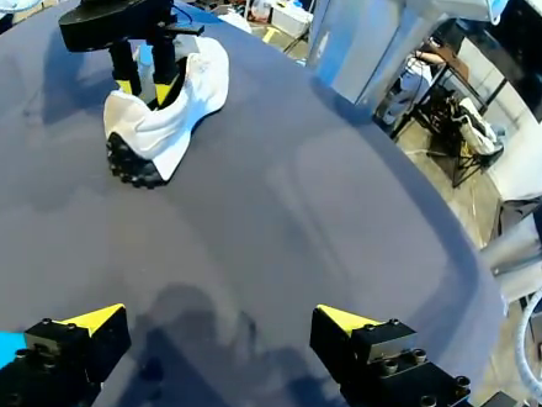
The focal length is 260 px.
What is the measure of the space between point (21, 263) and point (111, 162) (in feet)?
0.586

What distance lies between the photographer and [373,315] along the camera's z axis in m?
0.298

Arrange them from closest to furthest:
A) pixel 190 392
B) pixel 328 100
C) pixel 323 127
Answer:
pixel 190 392
pixel 323 127
pixel 328 100

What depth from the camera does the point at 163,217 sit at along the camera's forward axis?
0.283 meters

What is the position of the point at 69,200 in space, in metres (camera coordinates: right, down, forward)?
(-0.251, -0.006, 0.256)

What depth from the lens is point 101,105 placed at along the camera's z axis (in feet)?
1.099

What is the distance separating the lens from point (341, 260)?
1.049ft

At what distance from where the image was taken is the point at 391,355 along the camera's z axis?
6.9 centimetres

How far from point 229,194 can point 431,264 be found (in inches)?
13.34

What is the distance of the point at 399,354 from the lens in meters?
0.069

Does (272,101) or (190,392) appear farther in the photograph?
(272,101)

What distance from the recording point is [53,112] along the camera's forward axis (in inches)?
12.02

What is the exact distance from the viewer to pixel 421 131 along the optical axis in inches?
76.71

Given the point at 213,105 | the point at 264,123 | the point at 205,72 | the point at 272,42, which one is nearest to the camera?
the point at 205,72

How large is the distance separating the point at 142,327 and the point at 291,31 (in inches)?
99.57

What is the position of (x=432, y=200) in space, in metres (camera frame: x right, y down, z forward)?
(0.311, -0.008, 0.427)

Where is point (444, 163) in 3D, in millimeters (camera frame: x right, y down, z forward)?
(1491, -338, 1841)

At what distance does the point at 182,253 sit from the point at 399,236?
0.311m

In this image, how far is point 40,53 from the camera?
1.204ft

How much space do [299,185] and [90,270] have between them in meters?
0.284

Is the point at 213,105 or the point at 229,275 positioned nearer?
the point at 229,275

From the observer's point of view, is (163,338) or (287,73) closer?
(163,338)

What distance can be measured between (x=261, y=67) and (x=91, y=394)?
53.3 cm
